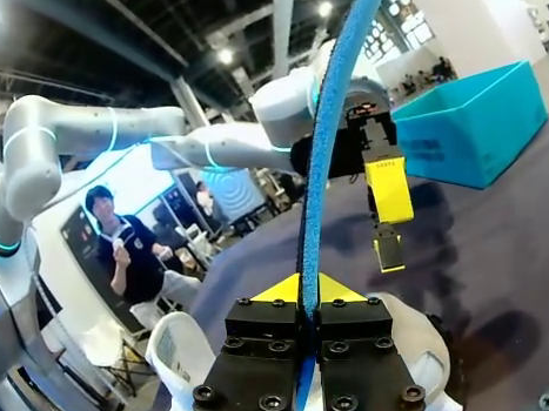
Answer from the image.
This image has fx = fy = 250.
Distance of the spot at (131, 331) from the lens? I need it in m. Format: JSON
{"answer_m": 2.481}
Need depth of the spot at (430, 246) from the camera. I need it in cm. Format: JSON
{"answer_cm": 28.2}
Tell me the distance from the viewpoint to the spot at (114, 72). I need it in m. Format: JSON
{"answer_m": 4.074}
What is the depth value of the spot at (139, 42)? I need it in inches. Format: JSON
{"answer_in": 151.4}
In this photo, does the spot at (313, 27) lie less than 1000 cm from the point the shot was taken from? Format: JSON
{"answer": true}
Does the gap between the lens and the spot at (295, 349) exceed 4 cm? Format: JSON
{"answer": true}
